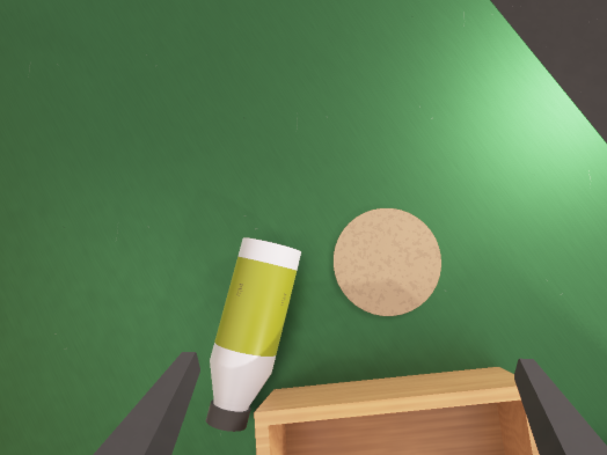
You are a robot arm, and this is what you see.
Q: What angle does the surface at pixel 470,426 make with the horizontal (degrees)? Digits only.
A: 0
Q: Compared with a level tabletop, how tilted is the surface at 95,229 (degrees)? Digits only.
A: 0
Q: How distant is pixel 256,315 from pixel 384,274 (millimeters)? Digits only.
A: 108
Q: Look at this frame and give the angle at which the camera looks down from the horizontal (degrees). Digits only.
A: 79
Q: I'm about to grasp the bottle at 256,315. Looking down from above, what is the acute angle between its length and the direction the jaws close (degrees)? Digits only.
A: 78
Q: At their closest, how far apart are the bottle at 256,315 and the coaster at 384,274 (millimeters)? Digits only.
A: 29
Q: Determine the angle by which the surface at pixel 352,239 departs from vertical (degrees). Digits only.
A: 90
